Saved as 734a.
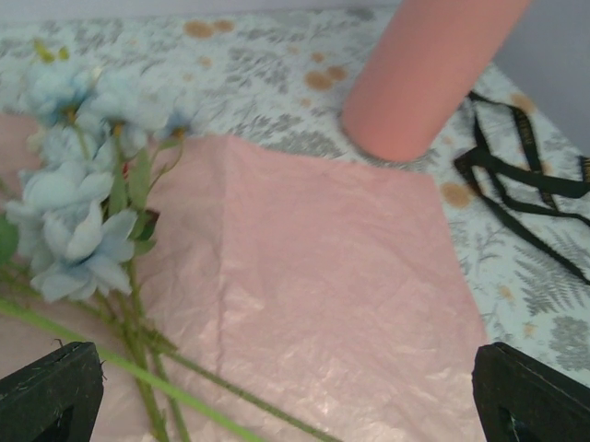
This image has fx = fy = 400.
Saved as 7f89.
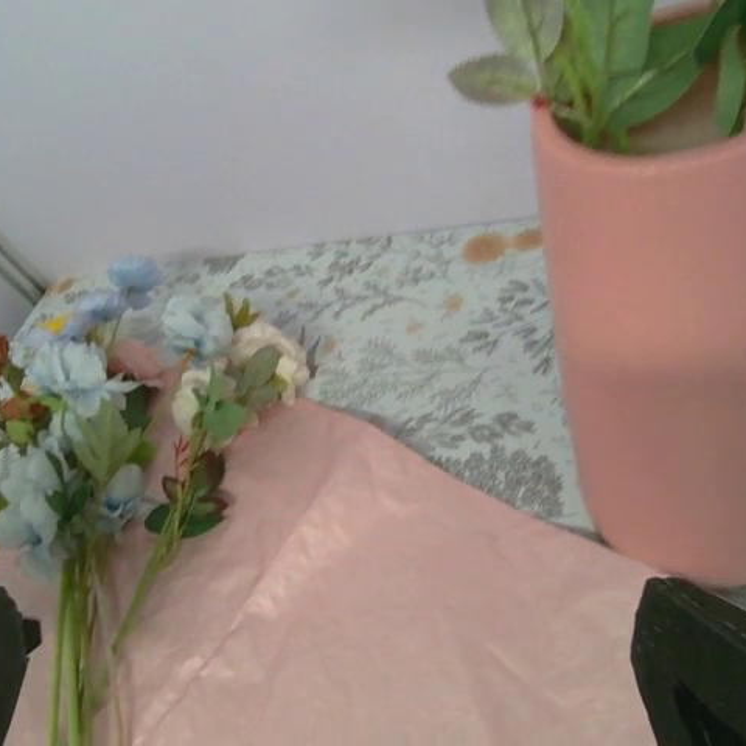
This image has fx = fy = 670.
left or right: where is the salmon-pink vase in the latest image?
right
